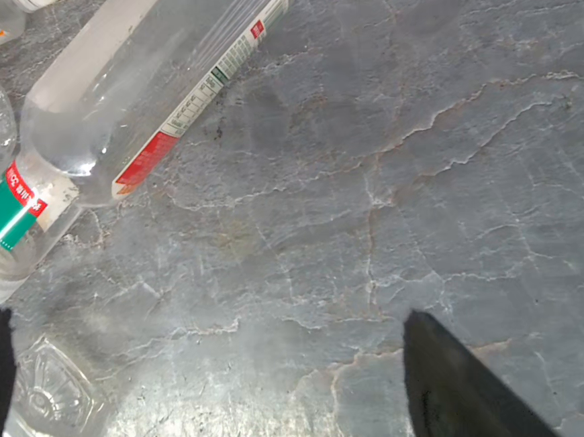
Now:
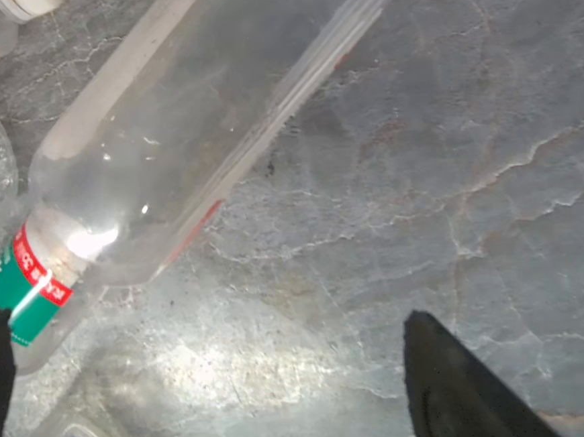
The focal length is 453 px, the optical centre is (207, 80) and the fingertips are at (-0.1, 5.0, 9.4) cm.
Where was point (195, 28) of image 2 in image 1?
[145, 6]
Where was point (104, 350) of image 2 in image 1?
[76, 284]
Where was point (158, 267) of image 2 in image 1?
[113, 184]
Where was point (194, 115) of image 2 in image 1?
[145, 73]
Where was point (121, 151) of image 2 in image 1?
[90, 100]
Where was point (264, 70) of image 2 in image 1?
[196, 33]
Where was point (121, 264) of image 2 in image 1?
[91, 187]
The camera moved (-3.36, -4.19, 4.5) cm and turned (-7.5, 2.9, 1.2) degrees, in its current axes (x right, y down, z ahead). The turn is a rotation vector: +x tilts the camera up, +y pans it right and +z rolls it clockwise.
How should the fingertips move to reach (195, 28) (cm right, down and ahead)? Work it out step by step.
Same point in image 1: (145, 6)
Lens distortion: small
Without the rotation = (145, 6) rotated by (7.5, -2.9, -1.2) degrees = (117, -56)
Disparity in y = -56 − 28 = -84 px
Pixels from centre = -56 − 80 = -136 px
Depth = (focal length × move down − pixels from centre × move ahead) ÷ disparity = (453 × (-4.19) − (-136) × 4.5) ÷ (-84) = (-1898.07 − (-612)) ÷ (-84) = -1286.07 ÷ (-84) = 15.3 cm
Right of the camera = (x − centre x) × depth ÷ focal length = (195 − 207) × 15.3 ÷ 453 = -0.4 cm
Down from the camera = (y − centre y) × depth ÷ focal length = (28 − 80) × 15.3 ÷ 453 = -1.8 cm
From the fingertips = (right, down, depth) − fingertips = (-0.4, -1.8, 15.3) − (-0.1, 5.0, 9.4) = (-0.3, -6.8, 5.9) cm
Would the fingertips close on that exact spot? no
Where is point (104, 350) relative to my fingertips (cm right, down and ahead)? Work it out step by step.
Same point in image 1: (76, 284)
Lens distortion: small
Without the rotation = (76, 284) rotated by (7.5, -2.9, -1.2) degrees = (61, 222)
Disparity in y = 222 − 350 = -128 px
Pixels from centre = 222 − 80 = 142 px
Depth = (focal length × move down − pixels from centre × move ahead) ÷ disparity = (453 × (-4.19) − 142 × 4.5) ÷ (-128) = (-1898.07 − 639) ÷ (-128) = -2537.07 ÷ (-128) = 19.8 cm
Right of the camera ≈ -4.5 cm
Down from the camera ≈ 11.1 cm
From the fingertips = (right, down, depth) − fingertips = (-4.5, 11.1, 19.8) − (-0.1, 5.0, 9.4) = (-4.4, 6.1, 10.4) cm
Would the fingertips close on that exact spot? no
